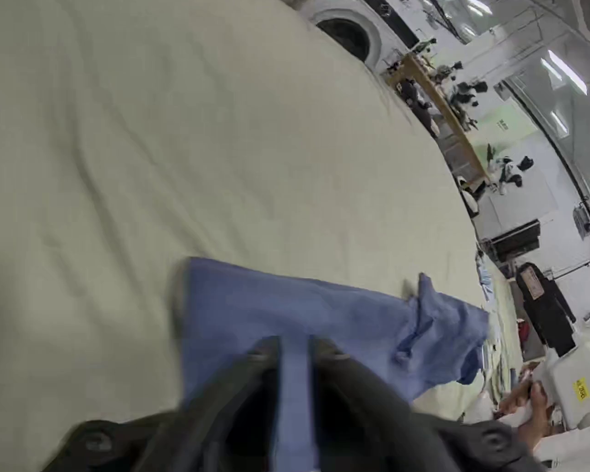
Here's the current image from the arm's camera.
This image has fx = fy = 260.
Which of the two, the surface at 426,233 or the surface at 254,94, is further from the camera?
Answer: the surface at 426,233
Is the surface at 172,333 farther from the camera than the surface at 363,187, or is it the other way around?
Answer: the surface at 363,187
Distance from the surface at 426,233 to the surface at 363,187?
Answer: around 21.5 cm
